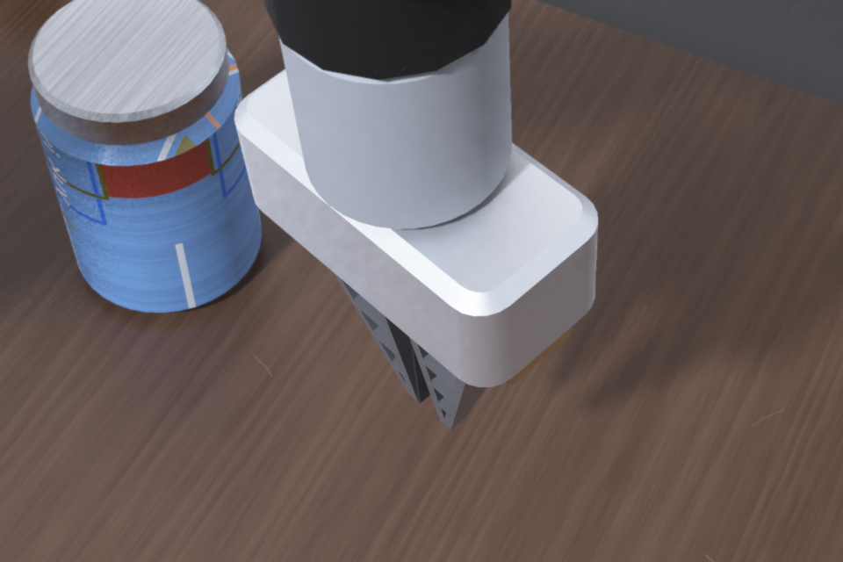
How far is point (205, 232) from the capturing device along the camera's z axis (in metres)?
0.55

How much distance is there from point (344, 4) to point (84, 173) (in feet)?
0.81

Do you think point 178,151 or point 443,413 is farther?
point 178,151

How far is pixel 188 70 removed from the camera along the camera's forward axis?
1.672 ft

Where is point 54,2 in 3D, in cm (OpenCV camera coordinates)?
(-16.7, -12.7, 69.2)

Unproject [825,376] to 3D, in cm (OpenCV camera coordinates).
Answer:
(15.0, 3.5, 56.3)

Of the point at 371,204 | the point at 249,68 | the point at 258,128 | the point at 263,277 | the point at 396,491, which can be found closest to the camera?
the point at 371,204

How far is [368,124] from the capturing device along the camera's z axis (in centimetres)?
32.1

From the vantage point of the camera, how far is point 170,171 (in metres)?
0.52

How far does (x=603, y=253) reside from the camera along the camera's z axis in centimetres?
60.0

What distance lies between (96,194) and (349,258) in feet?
0.59

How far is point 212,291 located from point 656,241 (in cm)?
17.6

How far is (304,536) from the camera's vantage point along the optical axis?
52.5 centimetres

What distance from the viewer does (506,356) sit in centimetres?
35.9

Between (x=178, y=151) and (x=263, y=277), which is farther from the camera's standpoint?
(x=263, y=277)

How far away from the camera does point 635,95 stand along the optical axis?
0.65 metres

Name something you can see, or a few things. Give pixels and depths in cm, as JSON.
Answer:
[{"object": "jar", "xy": [146, 149], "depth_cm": 51.1}]

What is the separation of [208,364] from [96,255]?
0.06 m
